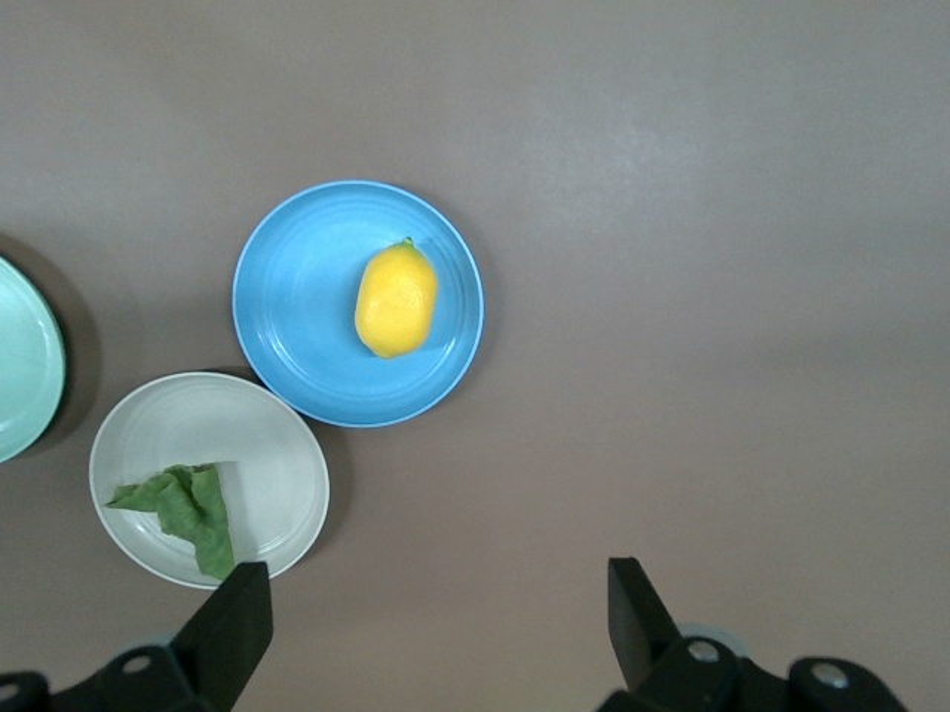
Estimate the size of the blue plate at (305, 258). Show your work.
Physical span ≈ 19.8 cm
Edges: (233, 304), (483, 304)
Span in pixels = 483 - 233 = 250 px
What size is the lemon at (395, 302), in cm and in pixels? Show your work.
Physical span ≈ 9.5 cm
Edges: (385, 358), (408, 237)
Span in pixels = sqrt((408 - 385)^2 + (358 - 237)^2) = 123 px
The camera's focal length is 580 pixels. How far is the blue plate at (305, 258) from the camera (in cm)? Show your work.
Depth = focal length * physical span / span in pixels = 580 * 19.8 / 250 = 45.9 cm
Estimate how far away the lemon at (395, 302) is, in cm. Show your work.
Depth = focal length * physical span / span in pixels = 580 * 9.5 / 123 = 44.8 cm
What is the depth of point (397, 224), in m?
0.463
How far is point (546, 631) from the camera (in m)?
0.556
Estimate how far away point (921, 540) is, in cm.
55.5
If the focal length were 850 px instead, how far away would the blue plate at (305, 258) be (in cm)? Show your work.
Depth = focal length * physical span / span in pixels = 850 * 19.8 / 250 = 67.3 cm
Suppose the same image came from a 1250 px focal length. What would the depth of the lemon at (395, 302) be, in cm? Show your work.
Depth = focal length * physical span / span in pixels = 1250 * 9.5 / 123 = 96.5 cm
